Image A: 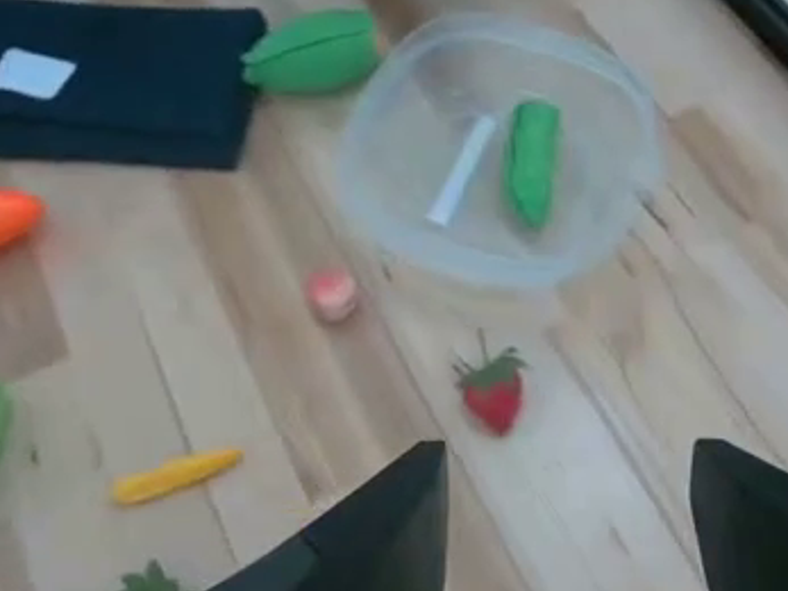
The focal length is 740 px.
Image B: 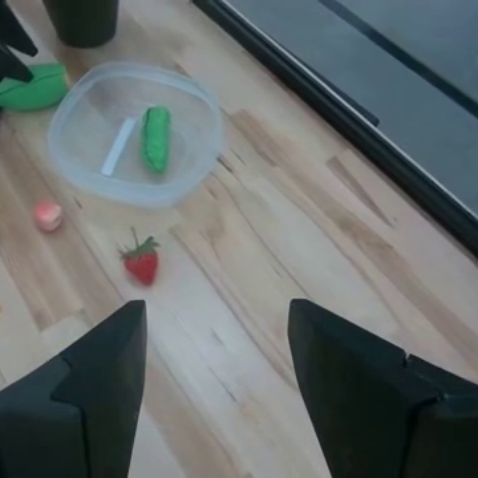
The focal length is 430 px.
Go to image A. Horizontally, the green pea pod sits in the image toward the right.
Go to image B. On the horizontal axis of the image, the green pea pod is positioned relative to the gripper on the left.
